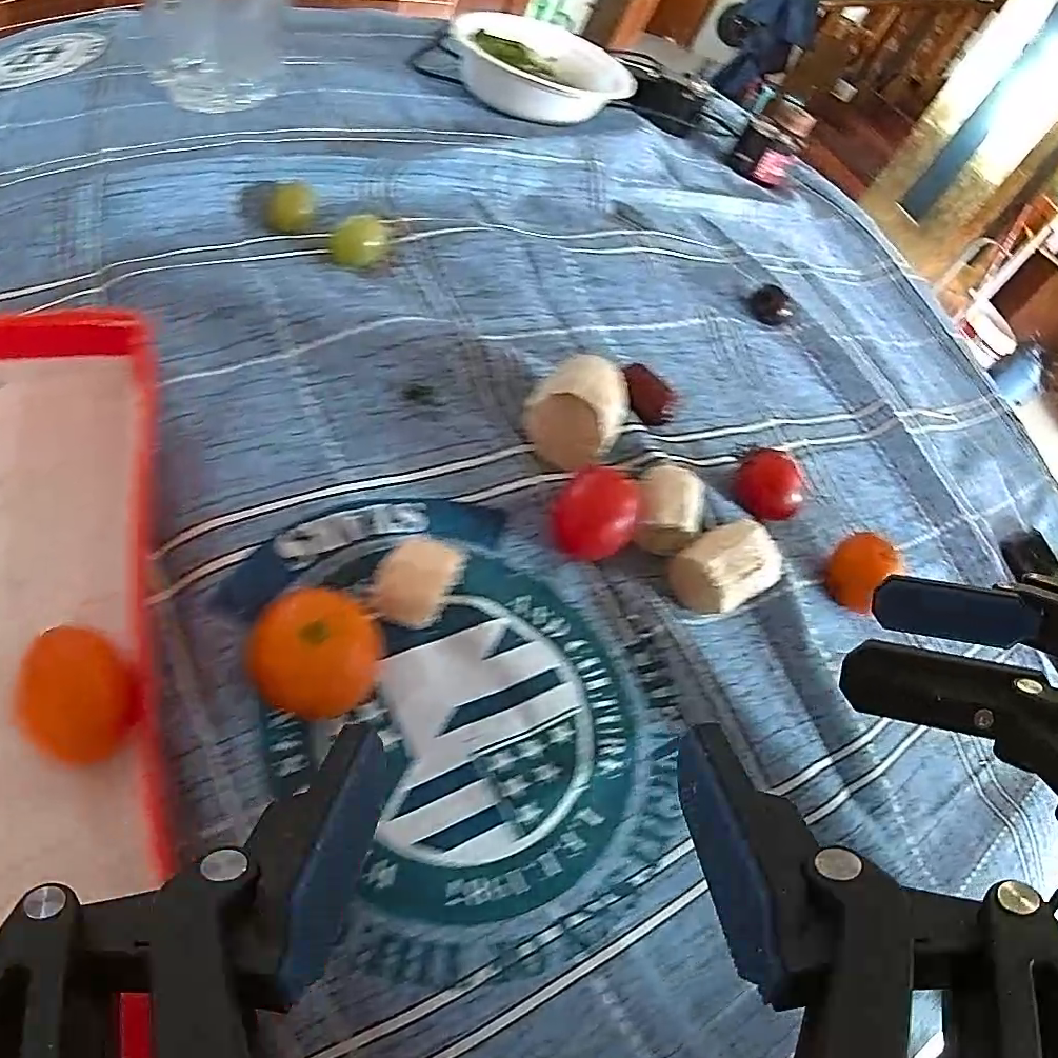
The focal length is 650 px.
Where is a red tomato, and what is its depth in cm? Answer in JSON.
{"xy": [595, 512], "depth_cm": 21.7}
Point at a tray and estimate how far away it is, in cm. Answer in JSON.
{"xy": [54, 537], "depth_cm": 16.4}
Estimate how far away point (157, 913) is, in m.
0.062
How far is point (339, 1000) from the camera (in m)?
0.139
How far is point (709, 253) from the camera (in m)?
0.393
